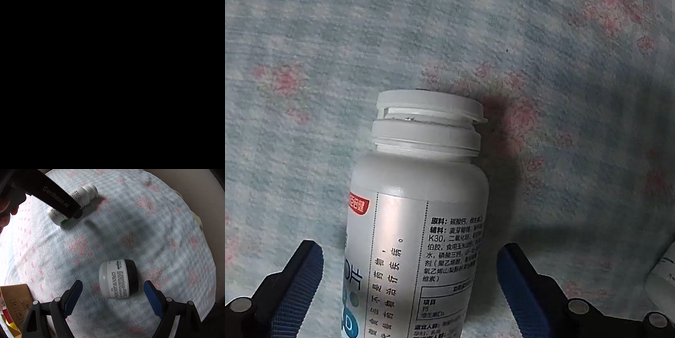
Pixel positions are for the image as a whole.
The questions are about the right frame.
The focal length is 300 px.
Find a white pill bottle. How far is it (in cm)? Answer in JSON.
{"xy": [418, 241], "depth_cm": 8.5}
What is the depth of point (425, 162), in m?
0.087
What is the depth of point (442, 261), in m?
0.087
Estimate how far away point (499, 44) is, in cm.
12.0
